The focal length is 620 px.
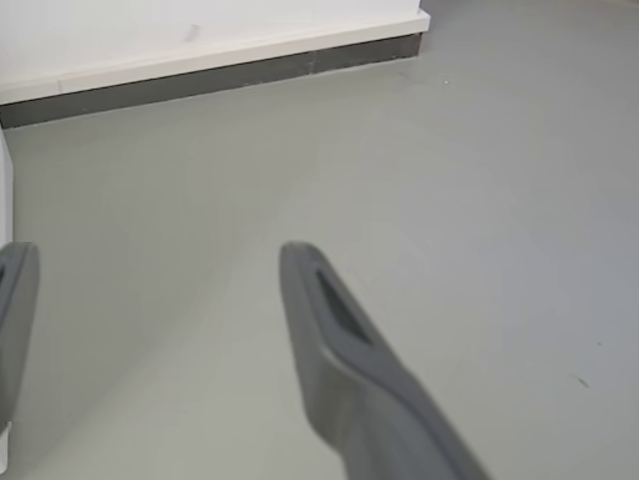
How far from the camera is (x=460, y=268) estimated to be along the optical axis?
0.753 meters

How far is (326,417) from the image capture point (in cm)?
9.6

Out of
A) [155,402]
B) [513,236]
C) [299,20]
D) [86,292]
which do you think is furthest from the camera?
[299,20]

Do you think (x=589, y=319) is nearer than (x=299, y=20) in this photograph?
Yes

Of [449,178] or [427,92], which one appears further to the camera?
[427,92]

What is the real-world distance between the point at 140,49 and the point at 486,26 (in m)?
0.621

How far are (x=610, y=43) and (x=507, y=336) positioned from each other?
682 mm

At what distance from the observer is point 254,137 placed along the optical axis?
0.906 metres

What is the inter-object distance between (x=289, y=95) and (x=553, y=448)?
2.023ft

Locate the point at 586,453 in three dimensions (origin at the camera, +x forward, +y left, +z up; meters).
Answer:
(0.608, -0.221, -0.183)

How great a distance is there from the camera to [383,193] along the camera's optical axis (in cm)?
83.7

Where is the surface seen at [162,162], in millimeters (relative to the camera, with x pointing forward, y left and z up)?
(854, 221, 111)

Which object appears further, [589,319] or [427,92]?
[427,92]

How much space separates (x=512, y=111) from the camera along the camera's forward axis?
98.9cm

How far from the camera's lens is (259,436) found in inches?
22.68

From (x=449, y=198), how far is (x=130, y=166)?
16.59 inches

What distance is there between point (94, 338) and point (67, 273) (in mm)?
107

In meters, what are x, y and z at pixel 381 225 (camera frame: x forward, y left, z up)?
(0.794, -0.069, 0.019)

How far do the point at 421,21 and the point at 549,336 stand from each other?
56.7cm

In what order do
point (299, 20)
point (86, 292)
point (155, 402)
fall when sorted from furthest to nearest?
point (299, 20)
point (86, 292)
point (155, 402)

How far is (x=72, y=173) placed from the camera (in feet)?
2.709

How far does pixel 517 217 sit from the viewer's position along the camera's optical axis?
823mm

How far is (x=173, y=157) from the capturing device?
86.4 cm
